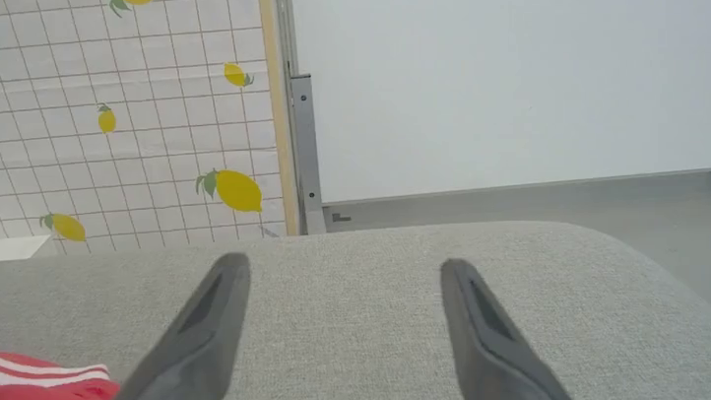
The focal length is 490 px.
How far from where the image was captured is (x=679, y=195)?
1311 millimetres

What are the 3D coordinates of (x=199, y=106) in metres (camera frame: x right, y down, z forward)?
(-0.276, -0.164, 0.848)

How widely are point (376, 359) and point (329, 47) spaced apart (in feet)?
2.767

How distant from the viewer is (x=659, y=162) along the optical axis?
1.206 meters

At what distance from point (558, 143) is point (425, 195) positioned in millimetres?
324

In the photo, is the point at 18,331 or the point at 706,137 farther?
the point at 706,137

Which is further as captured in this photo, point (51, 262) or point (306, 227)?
point (306, 227)

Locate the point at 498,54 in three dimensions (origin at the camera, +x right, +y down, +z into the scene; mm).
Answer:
(299, -305, 1056)

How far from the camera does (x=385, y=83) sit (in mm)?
1055

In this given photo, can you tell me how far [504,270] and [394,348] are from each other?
124 mm

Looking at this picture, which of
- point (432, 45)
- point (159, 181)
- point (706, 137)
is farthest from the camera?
point (706, 137)

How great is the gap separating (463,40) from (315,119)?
13.67 inches

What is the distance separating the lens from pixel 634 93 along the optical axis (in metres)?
1.125

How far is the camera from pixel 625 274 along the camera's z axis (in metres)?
0.364

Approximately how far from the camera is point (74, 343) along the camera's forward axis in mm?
290

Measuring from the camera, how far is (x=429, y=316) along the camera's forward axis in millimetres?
308

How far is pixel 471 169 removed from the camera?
1.164m
